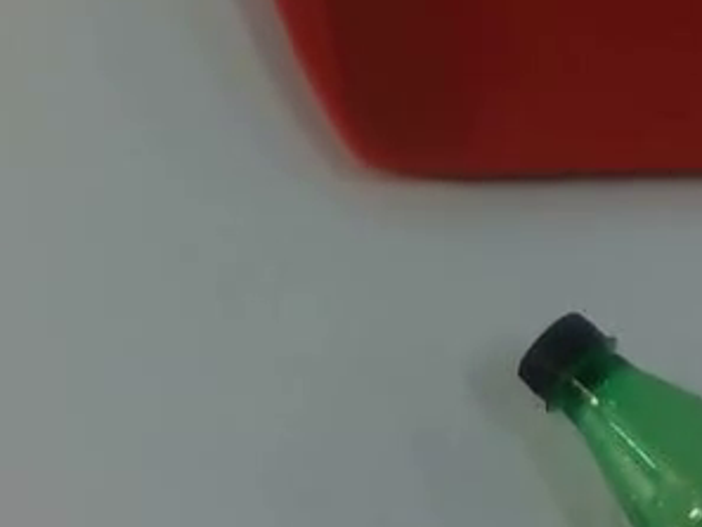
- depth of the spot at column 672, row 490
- 42.3 cm.
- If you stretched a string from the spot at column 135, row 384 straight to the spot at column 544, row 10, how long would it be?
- 24.2 cm.
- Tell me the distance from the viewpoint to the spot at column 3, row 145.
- 51.9 cm.
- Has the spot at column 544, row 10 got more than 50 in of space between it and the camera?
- No.
